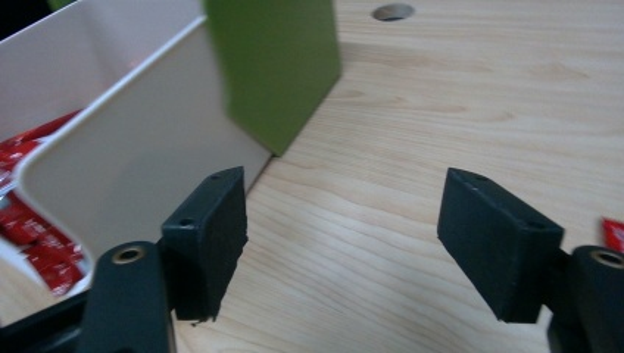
Operator: Checking: how far is the loose packet at pixel (x=614, y=234) from my camera right now? No need to be exact. Reply in plain English.
Robot: 16cm or so.
Operator: The sleeve at pixel (x=275, y=66) and the surface at (x=156, y=128): distance? No need to be exact. Reply in plain English.
Robot: Approximately 10cm.
Operator: How far does the surface at (x=300, y=84) sit from the loose packet at pixel (x=614, y=234)? No need to be exact. Reply in plain English.
Robot: It's about 21cm.
Operator: What is the depth value of the surface at (x=264, y=115)? No need to be exact. Reply in plain English.
Robot: 21cm or so.
Operator: What distance separates the tray wall at pixel (x=125, y=163) from the surface at (x=264, y=21)? No need to be exact. Reply in plain English.
Robot: I'd say 12cm.
Operator: How far from the camera would you say the surface at (x=264, y=21) is? No need to be exact. Reply in plain English.
Robot: 19cm from the camera.
Operator: For this image, is the camera closer to the sleeve at pixel (x=275, y=66) or not, when compared with the tray wall at pixel (x=125, y=163)? Write 1 for yes and 0 for no.
Robot: 0
Operator: Is the surface at (x=300, y=84) in front of the surface at (x=261, y=75), as seen from the camera? Write 1 for yes and 0 for no.
Robot: 0
